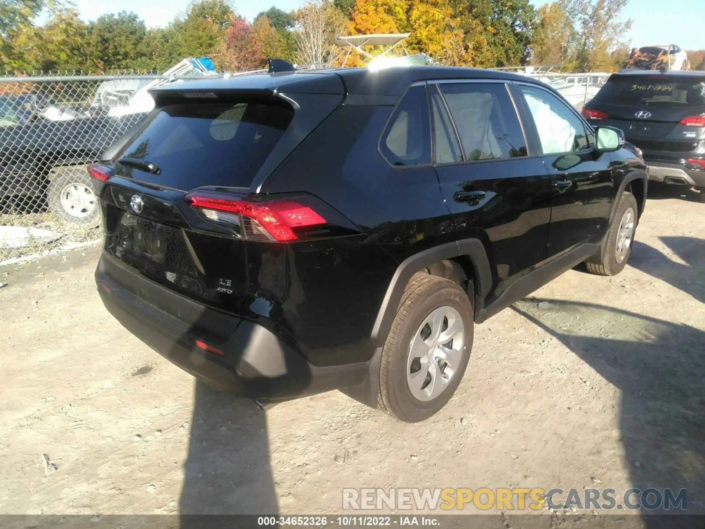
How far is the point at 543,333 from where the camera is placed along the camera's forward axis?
13.4 ft

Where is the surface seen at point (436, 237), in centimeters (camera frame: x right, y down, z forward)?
(43, -14, 276)

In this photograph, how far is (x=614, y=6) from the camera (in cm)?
4041

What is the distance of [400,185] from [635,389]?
205 cm

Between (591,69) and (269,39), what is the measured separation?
2537 cm

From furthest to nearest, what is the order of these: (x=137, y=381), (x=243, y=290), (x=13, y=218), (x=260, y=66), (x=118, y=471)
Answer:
(x=260, y=66), (x=13, y=218), (x=137, y=381), (x=118, y=471), (x=243, y=290)

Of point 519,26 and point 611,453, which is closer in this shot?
point 611,453

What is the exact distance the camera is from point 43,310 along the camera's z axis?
464cm

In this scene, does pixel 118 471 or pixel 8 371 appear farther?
pixel 8 371

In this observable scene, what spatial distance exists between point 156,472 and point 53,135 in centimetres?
548

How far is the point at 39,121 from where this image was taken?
674cm

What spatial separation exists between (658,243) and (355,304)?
4949 millimetres

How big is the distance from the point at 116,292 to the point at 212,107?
3.71 feet

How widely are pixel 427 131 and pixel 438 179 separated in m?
0.28

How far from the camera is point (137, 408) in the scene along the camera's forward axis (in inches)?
129

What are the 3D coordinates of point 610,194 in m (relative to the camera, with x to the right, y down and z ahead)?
(2.15, -0.59, 4.49)

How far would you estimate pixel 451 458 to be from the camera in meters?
2.83

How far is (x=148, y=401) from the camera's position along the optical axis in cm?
334

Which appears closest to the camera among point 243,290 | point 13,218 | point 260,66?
point 243,290

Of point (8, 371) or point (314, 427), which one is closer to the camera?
point (314, 427)

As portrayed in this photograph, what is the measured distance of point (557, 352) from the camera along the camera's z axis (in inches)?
150

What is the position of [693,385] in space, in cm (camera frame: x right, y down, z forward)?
(214, 76, 337)

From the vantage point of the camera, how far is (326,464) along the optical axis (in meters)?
2.81
